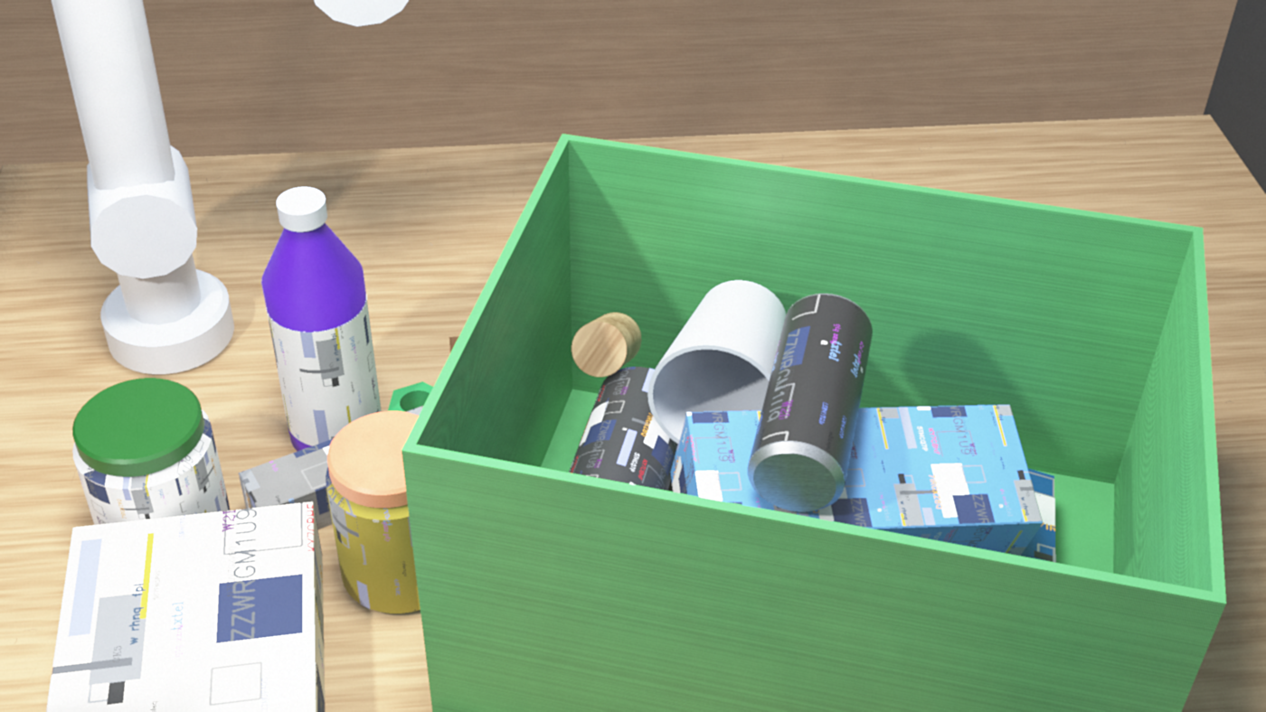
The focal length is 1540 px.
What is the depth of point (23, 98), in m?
2.65
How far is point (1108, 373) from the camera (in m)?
1.01
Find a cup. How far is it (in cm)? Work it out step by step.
Pixel: (717, 373)
Opposite edges: (673, 439), (773, 294)
Size in pixels = √((773 - 673)² + (439 - 294)²) = 176 px
Real size ≈ 11.4 cm
Distance = focal length · real size / size in pixels = 1540 · 11.4 / 176 = 99.8 cm
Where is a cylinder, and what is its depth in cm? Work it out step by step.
Pixel: (606, 344)
Opposite edges: (594, 321), (619, 368)
Size in pixels = √((619 - 594)² + (368 - 321)²) = 53 px
Real size ≈ 3.4 cm
Distance = focal length · real size / size in pixels = 1540 · 3.4 / 53 = 98.8 cm
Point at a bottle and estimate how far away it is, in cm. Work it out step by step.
Pixel: (318, 323)
Opposite edges: (269, 324), (367, 306)
Size in pixels = √((367 - 269)² + (324 - 306)²) = 100 px
Real size ≈ 6.4 cm
Distance = focal length · real size / size in pixels = 1540 · 6.4 / 100 = 98.6 cm
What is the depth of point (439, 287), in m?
1.23
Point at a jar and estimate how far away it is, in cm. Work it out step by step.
Pixel: (147, 454)
Opposite edges: (129, 381), (159, 518)
Size in pixels = √((159 - 129)² + (518 - 381)²) = 140 px
Real size ≈ 9.2 cm
Distance = focal length · real size / size in pixels = 1540 · 9.2 / 140 = 101.2 cm
